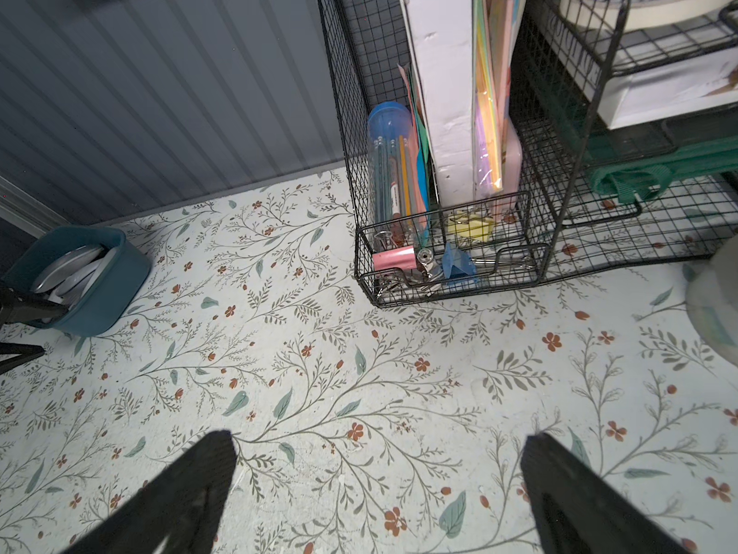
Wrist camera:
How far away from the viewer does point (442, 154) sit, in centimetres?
The depth of point (442, 154) is 30 cm.
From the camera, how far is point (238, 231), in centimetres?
The z-distance from the camera to point (238, 231) is 52 cm.
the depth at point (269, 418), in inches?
The distance from the camera to point (269, 418) is 14 in.
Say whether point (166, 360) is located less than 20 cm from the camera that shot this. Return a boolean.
false
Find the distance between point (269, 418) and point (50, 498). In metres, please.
The actual distance between point (269, 418) and point (50, 498) is close to 0.28 m.
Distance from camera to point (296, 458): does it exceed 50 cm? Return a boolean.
false
